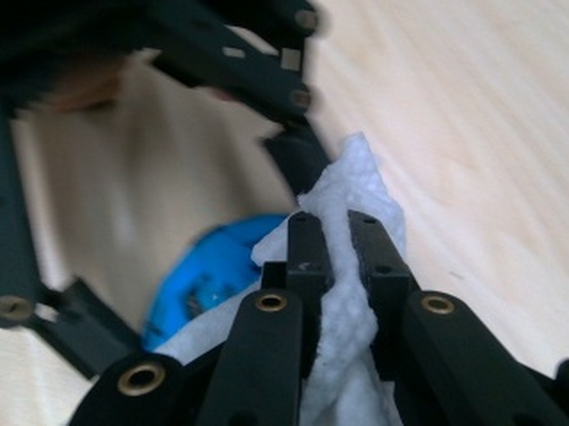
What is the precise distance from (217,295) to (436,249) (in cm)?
8.2

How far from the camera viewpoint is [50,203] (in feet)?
0.479

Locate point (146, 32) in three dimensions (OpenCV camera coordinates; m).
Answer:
(-0.033, -0.044, 0.094)

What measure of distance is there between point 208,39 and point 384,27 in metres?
0.133

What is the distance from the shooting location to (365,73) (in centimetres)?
18.1

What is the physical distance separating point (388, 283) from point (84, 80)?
11.1 cm

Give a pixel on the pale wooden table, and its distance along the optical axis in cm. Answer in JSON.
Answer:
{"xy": [521, 178], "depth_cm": 15.8}

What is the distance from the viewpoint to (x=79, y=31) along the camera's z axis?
85mm

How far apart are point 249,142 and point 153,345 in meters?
0.089

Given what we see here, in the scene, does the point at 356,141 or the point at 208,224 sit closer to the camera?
the point at 356,141

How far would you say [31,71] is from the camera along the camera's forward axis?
82 mm

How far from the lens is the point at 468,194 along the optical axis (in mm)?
154

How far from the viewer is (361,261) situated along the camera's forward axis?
0.251 feet

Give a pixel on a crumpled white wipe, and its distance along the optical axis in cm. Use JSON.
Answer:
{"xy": [344, 327], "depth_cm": 6.9}

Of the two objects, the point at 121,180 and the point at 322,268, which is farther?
the point at 121,180

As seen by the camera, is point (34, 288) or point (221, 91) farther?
point (221, 91)

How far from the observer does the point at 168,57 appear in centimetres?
10.4

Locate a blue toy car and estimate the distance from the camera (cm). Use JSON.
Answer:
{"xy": [207, 281], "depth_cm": 11.6}

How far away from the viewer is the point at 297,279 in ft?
0.231

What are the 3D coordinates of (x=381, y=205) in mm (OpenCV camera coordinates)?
(25, -2, 100)
